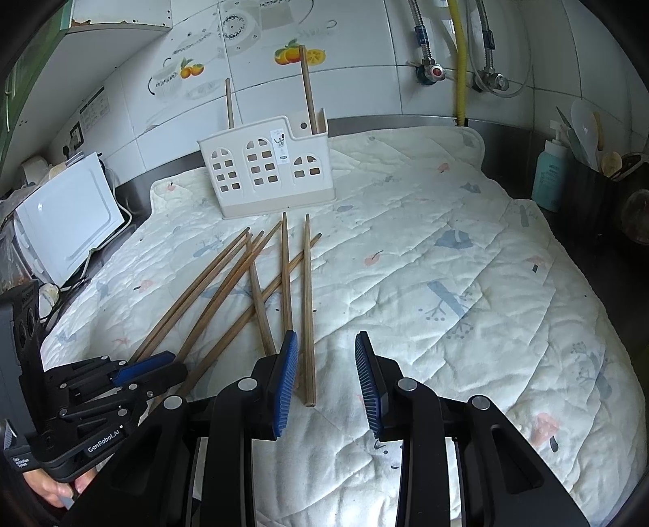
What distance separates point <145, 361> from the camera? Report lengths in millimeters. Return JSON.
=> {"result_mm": 148}
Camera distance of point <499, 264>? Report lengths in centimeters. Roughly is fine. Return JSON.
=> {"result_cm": 20}
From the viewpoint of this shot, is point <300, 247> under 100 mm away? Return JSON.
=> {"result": false}
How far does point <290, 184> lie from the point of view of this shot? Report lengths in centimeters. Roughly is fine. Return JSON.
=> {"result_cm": 34}
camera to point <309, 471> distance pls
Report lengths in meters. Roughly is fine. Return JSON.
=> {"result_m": 0.11}
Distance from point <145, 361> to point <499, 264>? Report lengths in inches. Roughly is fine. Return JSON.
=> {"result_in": 13}
